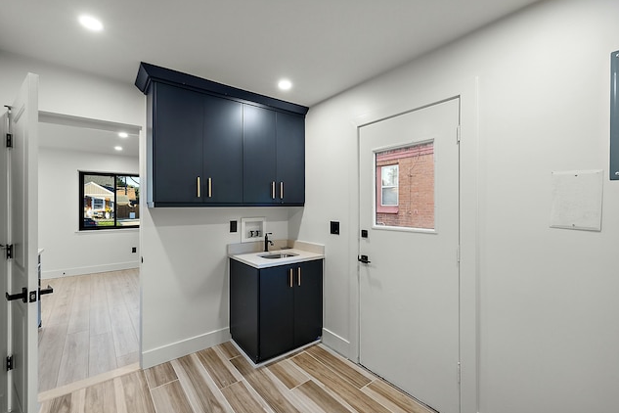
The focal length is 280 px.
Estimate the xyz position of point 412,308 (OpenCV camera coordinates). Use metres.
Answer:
(0.76, 0.75, 2.09)

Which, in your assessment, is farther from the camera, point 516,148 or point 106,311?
point 106,311

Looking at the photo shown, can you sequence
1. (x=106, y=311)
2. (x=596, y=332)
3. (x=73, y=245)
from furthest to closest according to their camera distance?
(x=73, y=245), (x=106, y=311), (x=596, y=332)

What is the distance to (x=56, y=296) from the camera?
4.34m

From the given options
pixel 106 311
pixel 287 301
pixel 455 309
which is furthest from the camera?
pixel 106 311

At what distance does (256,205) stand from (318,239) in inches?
28.7

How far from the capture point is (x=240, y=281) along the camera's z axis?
2.71 meters

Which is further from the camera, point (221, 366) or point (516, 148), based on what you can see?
point (221, 366)

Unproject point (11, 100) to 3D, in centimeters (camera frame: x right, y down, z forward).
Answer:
(-206, -73, 195)

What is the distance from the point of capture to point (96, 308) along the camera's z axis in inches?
152

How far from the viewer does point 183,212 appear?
8.70 feet

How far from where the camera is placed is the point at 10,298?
4.72 ft

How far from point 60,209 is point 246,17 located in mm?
5918

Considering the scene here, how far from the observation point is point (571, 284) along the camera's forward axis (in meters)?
1.39

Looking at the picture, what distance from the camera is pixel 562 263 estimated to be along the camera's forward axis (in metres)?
1.42

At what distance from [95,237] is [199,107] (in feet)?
16.2

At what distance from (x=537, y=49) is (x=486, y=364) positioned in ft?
5.88

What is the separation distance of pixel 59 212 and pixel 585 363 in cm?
734

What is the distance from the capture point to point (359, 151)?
2500 millimetres

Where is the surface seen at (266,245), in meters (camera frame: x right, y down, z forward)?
(-0.47, 0.42, 3.10)

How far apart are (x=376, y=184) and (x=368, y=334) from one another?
128cm

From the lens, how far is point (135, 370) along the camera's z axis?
240 cm

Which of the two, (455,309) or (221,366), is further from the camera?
(221,366)
